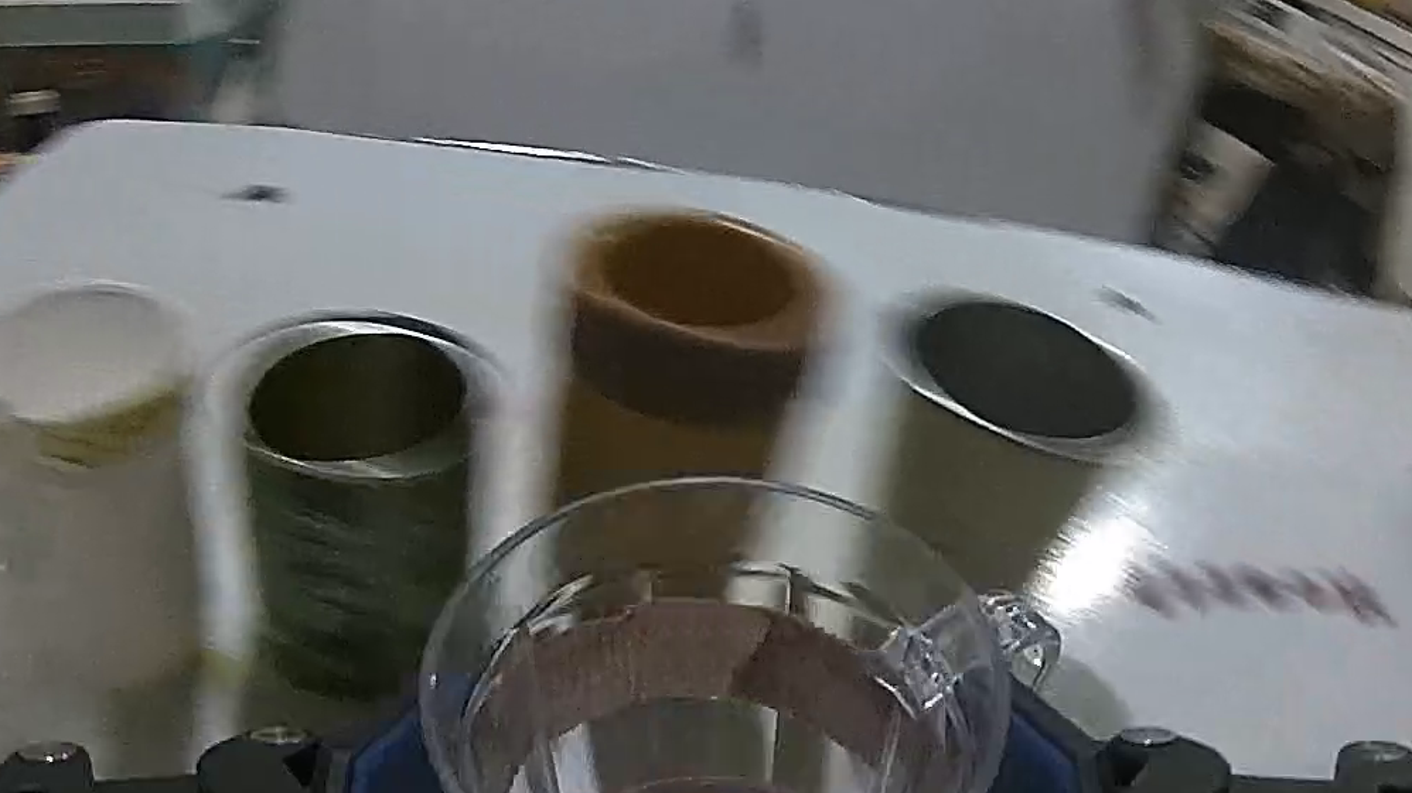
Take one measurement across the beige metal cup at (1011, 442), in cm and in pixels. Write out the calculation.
Physical size ≈ 5.9 cm
Edges: (902, 358), (1084, 498)
Size in the image = √((1084 − 902)² + (498 − 358)²) = 230 px
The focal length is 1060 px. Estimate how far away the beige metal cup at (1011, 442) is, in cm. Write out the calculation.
Distance = focal length × physical size / size in the image = 1060 × 5.9 / 230 = 27.2 cm
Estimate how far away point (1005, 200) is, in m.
1.249
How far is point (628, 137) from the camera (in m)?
1.183
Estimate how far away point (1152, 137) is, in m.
1.206
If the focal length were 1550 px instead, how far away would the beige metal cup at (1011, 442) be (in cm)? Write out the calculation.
Distance = focal length × physical size / size in the image = 1550 × 5.9 / 230 = 39.8 cm
